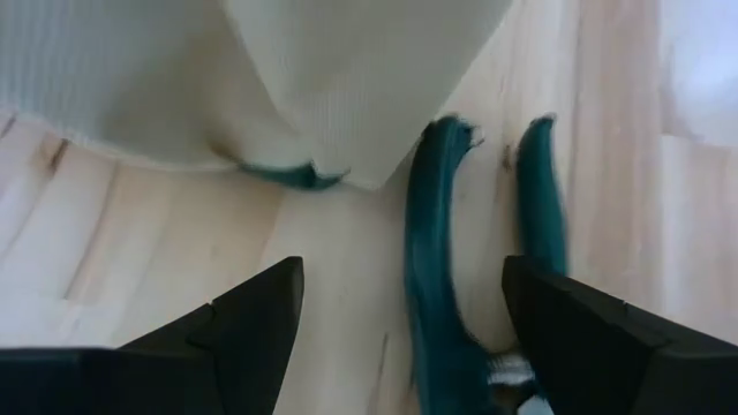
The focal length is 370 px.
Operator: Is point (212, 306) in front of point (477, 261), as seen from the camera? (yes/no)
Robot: Yes
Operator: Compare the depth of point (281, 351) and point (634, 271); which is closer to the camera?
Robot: Looks like point (281, 351).
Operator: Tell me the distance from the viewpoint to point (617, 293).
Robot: Roughly 12.6cm.
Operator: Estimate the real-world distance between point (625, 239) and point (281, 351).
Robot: Just about 12.3cm.
